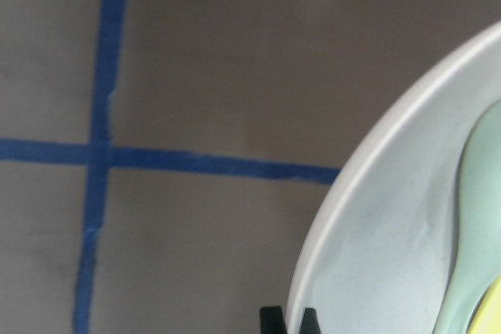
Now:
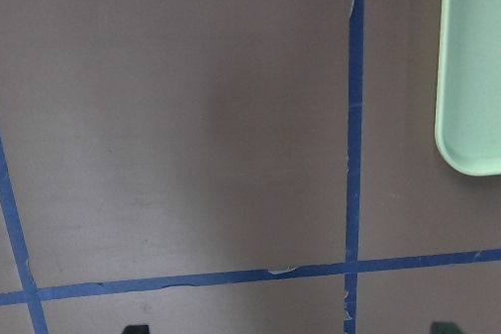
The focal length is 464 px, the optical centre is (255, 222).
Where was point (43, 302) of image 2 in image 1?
[109, 171]
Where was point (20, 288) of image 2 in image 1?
[80, 141]
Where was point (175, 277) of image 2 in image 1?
[300, 167]
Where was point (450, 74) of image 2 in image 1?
out of view
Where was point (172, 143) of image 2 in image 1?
out of view
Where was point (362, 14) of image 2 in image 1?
out of view
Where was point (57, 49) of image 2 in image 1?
out of view
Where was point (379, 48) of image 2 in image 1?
out of view
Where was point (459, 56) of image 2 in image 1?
out of view
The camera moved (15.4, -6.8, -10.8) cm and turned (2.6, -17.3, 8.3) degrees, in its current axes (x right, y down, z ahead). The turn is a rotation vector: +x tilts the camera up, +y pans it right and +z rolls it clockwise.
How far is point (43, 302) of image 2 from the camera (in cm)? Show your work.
In image 1: (109, 171)
Lens distortion: small
With the camera's turn undone = (109, 171) rotated by (-2.6, 17.3, -8.3) degrees = (249, 205)
Disparity in x = 249 - 43 = 206 px
Pixels from centre = 249 - 255 = -6 px
Depth = (focal length · move right - pixels from centre · move ahead) / disparity = (464 · 15.4 - (-6) · (-10.8)) / 206 = (7145.6 - 64.8) / 206 = 7080.8 / 206 = 34.4 cm
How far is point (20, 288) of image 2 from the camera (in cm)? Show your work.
In image 1: (80, 141)
Lens distortion: small
With the camera's turn undone = (80, 141) rotated by (-2.6, 17.3, -8.3) degrees = (220, 182)
Disparity in x = 220 - 20 = 200 px
Pixels from centre = 220 - 255 = -35 px
Depth = (focal length · move right - pixels from centre · move ahead) / disparity = (464 · 15.4 - (-35) · (-10.8)) / 200 = (7145.6 - 378) / 200 = 6767.6 / 200 = 33.8 cm
